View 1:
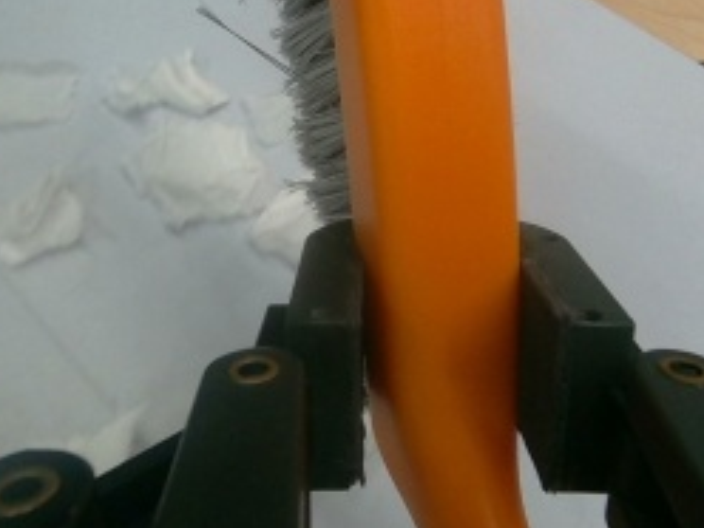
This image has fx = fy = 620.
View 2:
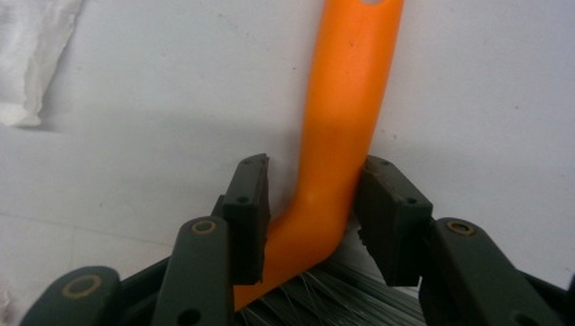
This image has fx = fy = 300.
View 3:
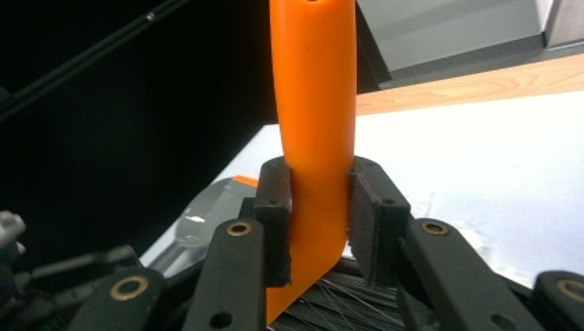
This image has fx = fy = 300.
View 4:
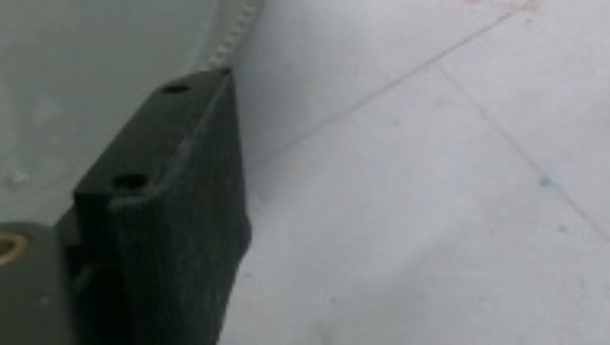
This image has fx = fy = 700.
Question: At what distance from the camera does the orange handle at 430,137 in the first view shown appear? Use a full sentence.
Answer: The camera depth at the orange handle at 430,137 in the first view shown is 8.3 centimetres.

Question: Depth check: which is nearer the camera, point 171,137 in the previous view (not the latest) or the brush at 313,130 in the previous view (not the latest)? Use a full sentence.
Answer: When point 171,137 in the previous view (not the latest) and the brush at 313,130 in the previous view (not the latest) are compared by distance to the camera, the closer is the brush at 313,130 in the previous view (not the latest).

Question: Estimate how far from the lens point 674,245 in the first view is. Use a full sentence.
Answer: Point 674,245 in the first view sits 24.4 centimetres from the camera.

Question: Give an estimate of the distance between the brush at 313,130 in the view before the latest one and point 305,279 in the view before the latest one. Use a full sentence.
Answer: The Euclidean distance from the brush at 313,130 in the view before the latest one to point 305,279 in the view before the latest one measures 5.4 centimetres.

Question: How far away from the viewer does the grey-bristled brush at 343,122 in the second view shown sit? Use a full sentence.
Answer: The z-distance from the camera to the grey-bristled brush at 343,122 in the second view shown is 9.4 centimetres.

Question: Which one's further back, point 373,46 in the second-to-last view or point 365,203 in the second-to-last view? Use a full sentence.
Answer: Out of point 373,46 in the second-to-last view and point 365,203 in the second-to-last view, the one further from the camera is point 373,46 in the second-to-last view.

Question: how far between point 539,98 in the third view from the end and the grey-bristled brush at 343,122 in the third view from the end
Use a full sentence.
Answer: The distance from point 539,98 in the third view from the end to the grey-bristled brush at 343,122 in the third view from the end is 7.3 centimetres.

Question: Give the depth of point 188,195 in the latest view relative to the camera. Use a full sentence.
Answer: The distance between the lens and point 188,195 in the latest view is 8.8 centimetres.

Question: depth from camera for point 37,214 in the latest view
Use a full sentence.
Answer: The distance between the camera and point 37,214 in the latest view comes out to 15.9 centimetres.

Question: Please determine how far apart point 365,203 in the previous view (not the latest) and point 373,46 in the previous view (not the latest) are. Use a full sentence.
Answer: The distance of point 365,203 in the previous view (not the latest) from point 373,46 in the previous view (not the latest) is about 207.3 centimetres.

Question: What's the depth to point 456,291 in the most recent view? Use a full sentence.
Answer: Point 456,291 in the most recent view lies at roughly 14.0 centimetres from the camera.

